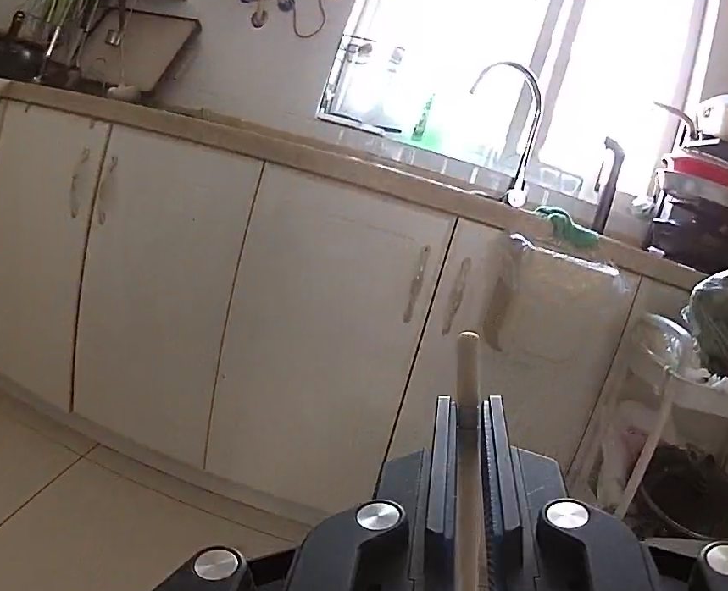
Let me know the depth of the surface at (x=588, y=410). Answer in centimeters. approximately 92.9 cm
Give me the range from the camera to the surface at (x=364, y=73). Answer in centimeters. approximately 146.7 cm
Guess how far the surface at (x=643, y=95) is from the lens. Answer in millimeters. approximately 1375 mm
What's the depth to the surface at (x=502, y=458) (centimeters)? approximately 10.0 cm
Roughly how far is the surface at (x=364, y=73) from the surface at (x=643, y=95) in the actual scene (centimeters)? approximately 87.7 cm
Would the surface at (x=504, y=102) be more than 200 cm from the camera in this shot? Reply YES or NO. NO
